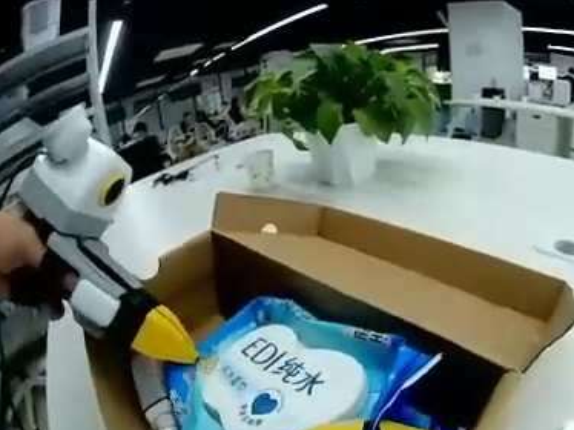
Q: Looking at this photo, what's the depth of the spot at pixel column 519, row 137, in centimeters?
A: 236.8 centimetres
Q: Camera-to-spot at pixel column 330, row 174 range, in centimeters?
A: 66.6 centimetres
Q: Out of the spot at pixel column 157, row 79 and the spot at pixel column 415, row 353, which one is the farther away?
A: the spot at pixel column 157, row 79
Q: What's the spatial distance between the spot at pixel column 415, row 353 and the spot at pixel column 261, row 255, in centimeters?
A: 15.0 centimetres
Q: The spot at pixel column 312, row 344 and the spot at pixel column 157, row 79: distance, in centimeters?
A: 702.5 centimetres
Q: which is nearer, the spot at pixel column 493, row 33 or the spot at pixel column 312, row 344
A: the spot at pixel column 312, row 344
Q: In this picture, how far from the camera is the spot at pixel column 261, row 255, in centimeters?
A: 24.8 centimetres
